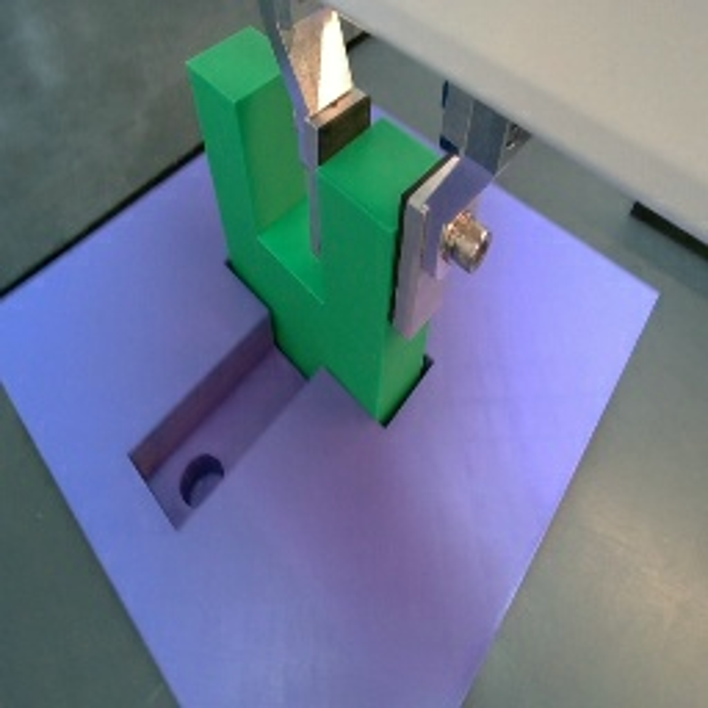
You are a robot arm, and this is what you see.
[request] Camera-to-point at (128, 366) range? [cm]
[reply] 18.7 centimetres
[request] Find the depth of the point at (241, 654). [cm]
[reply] 13.7 centimetres
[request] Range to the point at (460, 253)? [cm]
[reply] 11.4 centimetres
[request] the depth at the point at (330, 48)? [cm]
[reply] 12.6 centimetres
